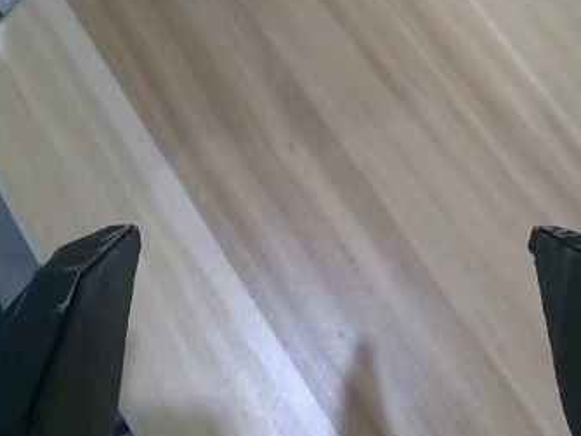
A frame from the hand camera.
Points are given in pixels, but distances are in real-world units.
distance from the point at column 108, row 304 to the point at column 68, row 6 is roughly 180mm
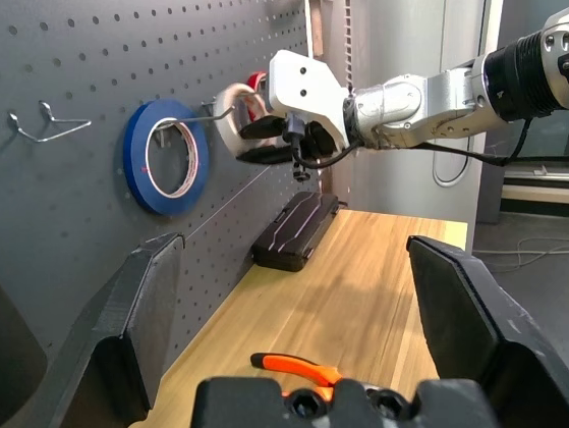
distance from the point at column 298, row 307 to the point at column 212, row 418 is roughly 475mm
